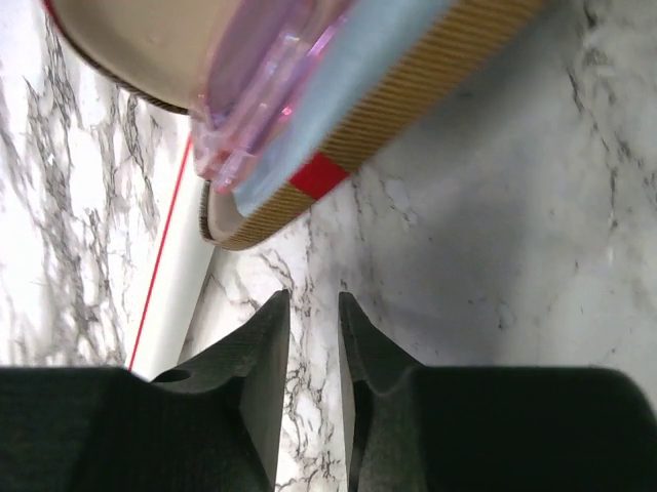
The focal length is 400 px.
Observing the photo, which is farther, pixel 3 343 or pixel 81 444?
pixel 3 343

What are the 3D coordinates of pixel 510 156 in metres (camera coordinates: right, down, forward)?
(0.054, -0.029, 0.121)

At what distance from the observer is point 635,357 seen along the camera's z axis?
113 millimetres

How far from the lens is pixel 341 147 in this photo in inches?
2.89

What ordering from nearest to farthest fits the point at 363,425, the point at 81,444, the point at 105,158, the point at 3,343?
the point at 81,444, the point at 363,425, the point at 105,158, the point at 3,343

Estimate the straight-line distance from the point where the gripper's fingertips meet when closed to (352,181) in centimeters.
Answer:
4.7

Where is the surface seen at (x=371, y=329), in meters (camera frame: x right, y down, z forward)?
(0.010, 0.020, 0.105)

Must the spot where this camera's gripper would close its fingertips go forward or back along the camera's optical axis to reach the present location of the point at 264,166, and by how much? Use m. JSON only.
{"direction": "back", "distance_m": 0.059}

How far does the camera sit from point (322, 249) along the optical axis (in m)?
0.162

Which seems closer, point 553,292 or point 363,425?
point 363,425

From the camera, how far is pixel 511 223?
12.4cm

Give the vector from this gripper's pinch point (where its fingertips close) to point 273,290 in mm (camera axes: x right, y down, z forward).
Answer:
(-19, -1, 30)

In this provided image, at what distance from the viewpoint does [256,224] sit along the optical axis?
3.65 inches

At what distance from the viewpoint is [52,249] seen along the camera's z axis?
0.282 m

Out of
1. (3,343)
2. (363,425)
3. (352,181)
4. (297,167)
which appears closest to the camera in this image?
(363,425)

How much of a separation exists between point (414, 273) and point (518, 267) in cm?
3.5

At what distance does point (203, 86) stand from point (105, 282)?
0.191 m

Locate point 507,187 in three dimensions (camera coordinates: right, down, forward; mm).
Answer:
(54, -20, 123)

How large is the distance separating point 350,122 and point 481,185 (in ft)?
0.236

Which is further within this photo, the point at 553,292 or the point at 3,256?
the point at 3,256

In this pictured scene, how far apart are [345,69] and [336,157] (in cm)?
1.6

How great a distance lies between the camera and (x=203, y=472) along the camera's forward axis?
0.201 feet

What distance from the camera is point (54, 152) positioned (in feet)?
0.849

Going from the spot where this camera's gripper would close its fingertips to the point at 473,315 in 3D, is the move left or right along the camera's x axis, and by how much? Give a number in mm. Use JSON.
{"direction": "right", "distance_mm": 54}

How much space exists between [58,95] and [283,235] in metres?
0.190

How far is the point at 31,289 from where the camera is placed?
311 mm

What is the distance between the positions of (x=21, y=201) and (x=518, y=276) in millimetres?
339
